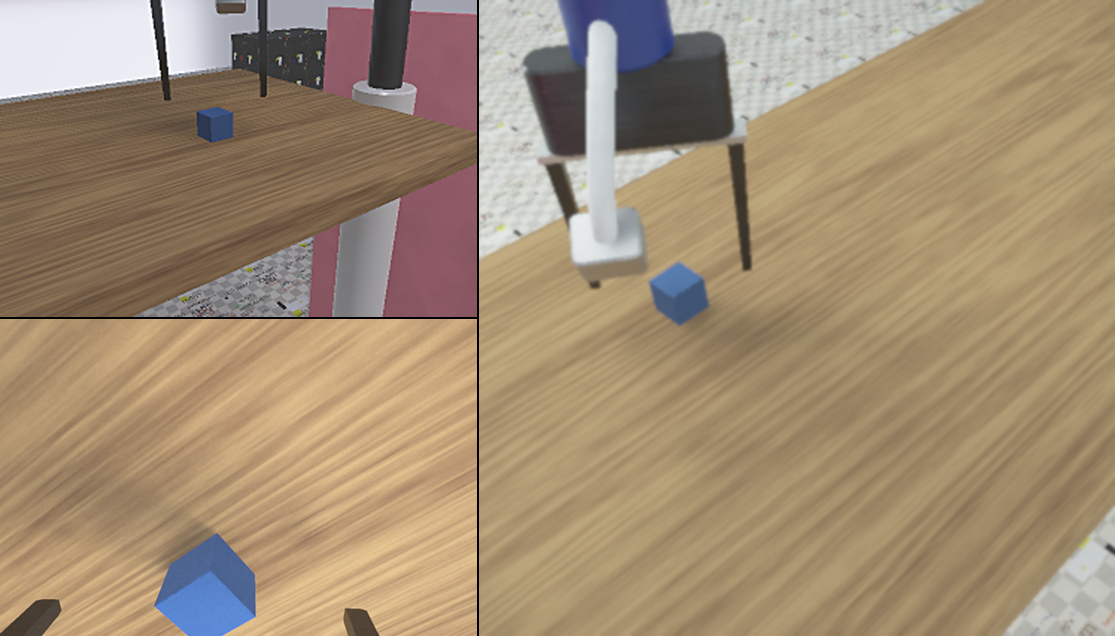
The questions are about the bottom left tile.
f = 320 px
Input: how far forward must the claw go to be level with the cube
Output: 1.2 centimeters
